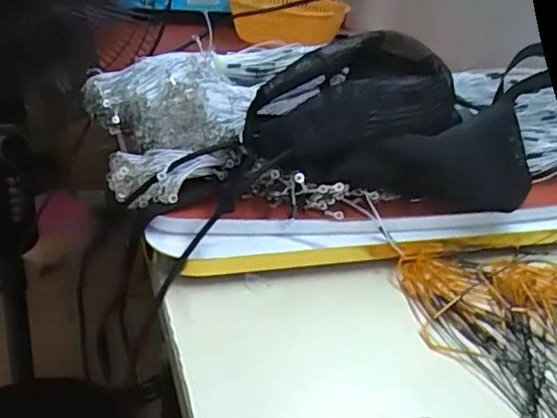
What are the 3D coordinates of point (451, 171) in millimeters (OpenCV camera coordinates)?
(169, -36, 581)

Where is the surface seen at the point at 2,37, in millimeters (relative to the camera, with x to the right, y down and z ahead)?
(-337, -209, 725)

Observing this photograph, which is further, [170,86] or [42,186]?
[42,186]

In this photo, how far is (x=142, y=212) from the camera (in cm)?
52.1

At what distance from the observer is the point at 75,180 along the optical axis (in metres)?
0.89

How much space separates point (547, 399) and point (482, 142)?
275 mm

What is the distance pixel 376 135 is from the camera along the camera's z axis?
51.5 centimetres

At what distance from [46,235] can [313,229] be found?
4.179ft

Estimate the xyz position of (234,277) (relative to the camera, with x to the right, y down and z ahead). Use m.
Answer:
(-0.037, 0.057, 0.498)

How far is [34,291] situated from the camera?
1.59 m

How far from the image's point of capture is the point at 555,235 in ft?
1.95

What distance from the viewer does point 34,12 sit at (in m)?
0.67

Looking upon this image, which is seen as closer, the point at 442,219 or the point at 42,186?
the point at 442,219

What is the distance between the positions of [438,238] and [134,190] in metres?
0.28

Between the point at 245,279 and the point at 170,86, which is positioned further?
the point at 170,86

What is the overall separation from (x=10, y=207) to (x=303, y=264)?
597 millimetres

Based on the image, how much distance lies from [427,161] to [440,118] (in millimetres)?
42

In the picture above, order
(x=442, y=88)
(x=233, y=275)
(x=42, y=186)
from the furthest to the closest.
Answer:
1. (x=42, y=186)
2. (x=442, y=88)
3. (x=233, y=275)

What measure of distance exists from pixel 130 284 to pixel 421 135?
0.30 metres

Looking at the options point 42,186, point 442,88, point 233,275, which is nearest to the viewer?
point 233,275

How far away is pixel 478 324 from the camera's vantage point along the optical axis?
475 mm

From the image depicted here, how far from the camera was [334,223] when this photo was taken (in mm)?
529

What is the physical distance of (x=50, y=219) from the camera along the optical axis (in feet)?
5.17
